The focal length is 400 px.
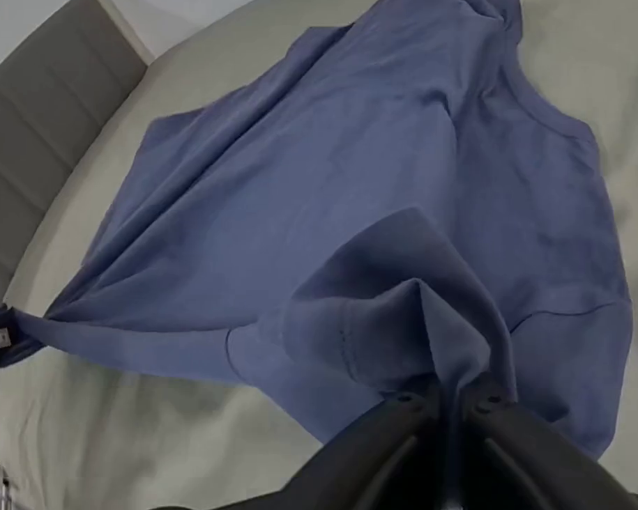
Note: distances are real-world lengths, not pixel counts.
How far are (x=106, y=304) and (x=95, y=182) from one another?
46.8cm

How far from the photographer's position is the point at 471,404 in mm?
83

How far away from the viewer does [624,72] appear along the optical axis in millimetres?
223

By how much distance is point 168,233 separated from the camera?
1.210 ft

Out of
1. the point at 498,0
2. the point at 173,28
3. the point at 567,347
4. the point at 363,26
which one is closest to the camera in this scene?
the point at 567,347

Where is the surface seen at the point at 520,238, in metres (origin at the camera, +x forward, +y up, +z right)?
(0.200, 0.008, 0.111)

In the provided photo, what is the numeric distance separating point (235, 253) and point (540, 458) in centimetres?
28.4

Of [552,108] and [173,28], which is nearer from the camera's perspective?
[552,108]

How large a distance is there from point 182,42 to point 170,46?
106 mm

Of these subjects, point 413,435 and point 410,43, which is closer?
point 413,435

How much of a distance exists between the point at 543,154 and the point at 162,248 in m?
0.332

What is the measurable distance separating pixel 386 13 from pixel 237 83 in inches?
10.74

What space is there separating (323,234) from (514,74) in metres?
0.200

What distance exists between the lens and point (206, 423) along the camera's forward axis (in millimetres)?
270

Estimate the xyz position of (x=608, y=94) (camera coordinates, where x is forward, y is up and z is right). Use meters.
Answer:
(0.222, 0.120, 0.210)

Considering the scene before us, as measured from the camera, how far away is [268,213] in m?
0.324

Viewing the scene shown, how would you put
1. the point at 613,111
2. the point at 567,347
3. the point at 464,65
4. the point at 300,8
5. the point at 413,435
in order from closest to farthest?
the point at 413,435
the point at 567,347
the point at 613,111
the point at 464,65
the point at 300,8

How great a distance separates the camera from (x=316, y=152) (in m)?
0.331

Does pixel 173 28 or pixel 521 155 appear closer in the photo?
pixel 521 155

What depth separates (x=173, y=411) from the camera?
294 mm

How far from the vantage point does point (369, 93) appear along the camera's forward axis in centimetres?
33.1

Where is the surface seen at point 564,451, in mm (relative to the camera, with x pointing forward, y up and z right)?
(61, -40, 44)

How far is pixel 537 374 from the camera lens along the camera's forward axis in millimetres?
153
